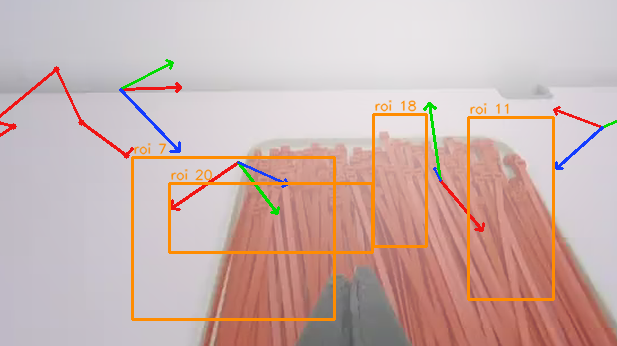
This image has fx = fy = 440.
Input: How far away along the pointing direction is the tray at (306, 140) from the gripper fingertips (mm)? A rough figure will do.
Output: 331 mm.
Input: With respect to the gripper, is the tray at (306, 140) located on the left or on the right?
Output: Left.
